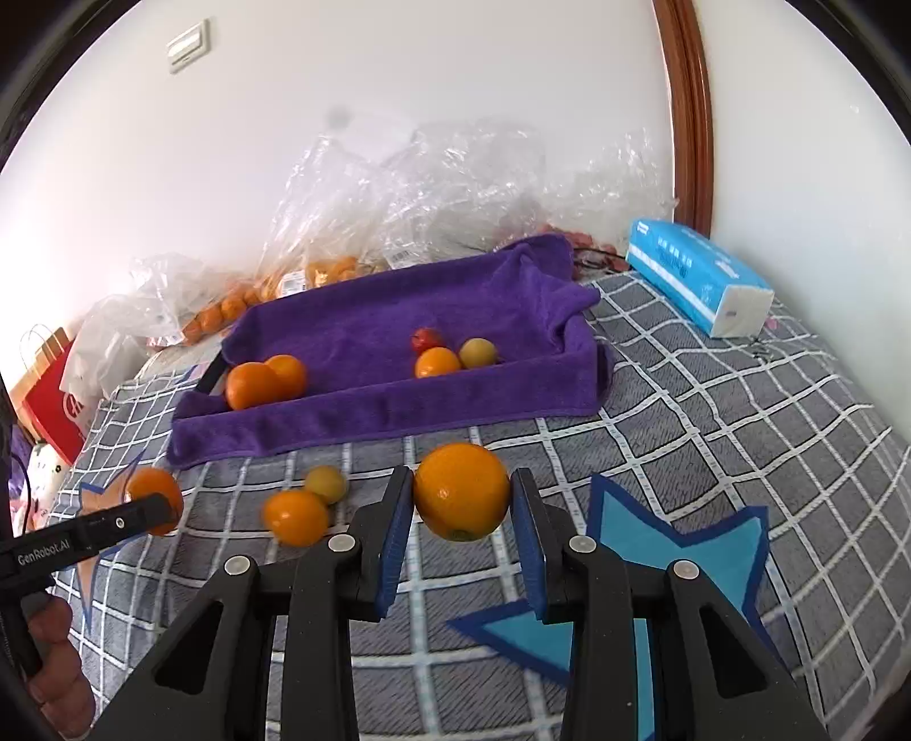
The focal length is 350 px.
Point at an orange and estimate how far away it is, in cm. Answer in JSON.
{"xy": [460, 482], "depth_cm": 10.6}
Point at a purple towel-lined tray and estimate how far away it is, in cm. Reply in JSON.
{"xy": [517, 297], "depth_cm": 33.4}
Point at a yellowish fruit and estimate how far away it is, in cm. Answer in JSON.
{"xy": [327, 482], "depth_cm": 18.3}
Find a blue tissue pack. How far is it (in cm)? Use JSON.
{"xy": [719, 292], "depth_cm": 22.3}
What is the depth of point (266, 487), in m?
0.202
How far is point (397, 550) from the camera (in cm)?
8.5
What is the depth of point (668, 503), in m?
0.156
